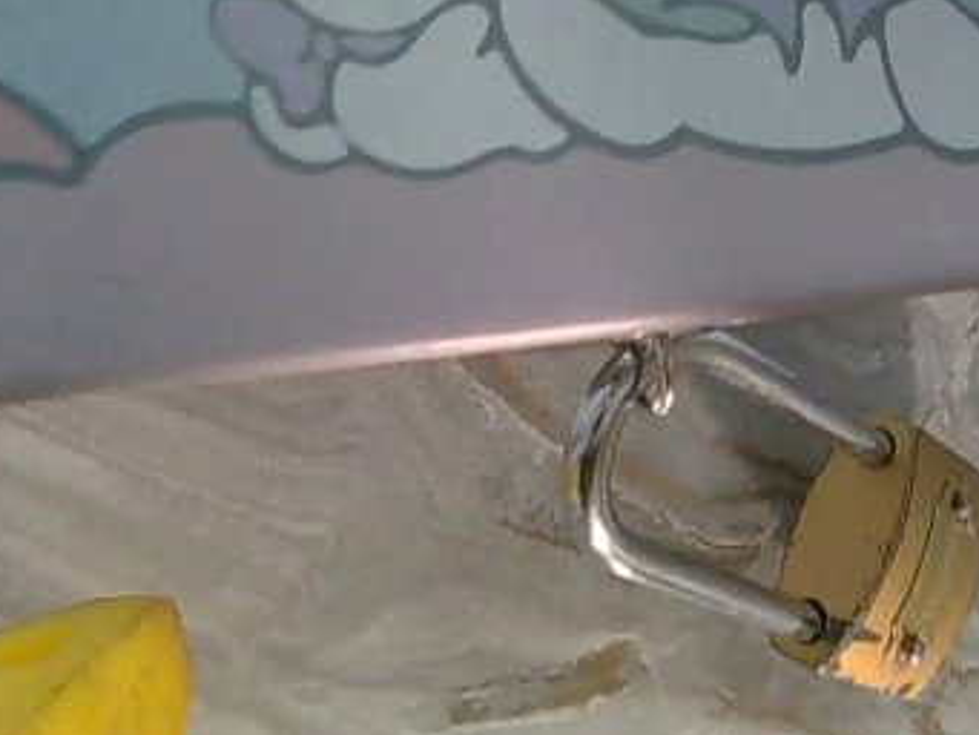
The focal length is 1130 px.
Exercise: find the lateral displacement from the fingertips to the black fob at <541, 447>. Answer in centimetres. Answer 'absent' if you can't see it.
absent
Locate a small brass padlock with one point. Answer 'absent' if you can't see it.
<894, 558>
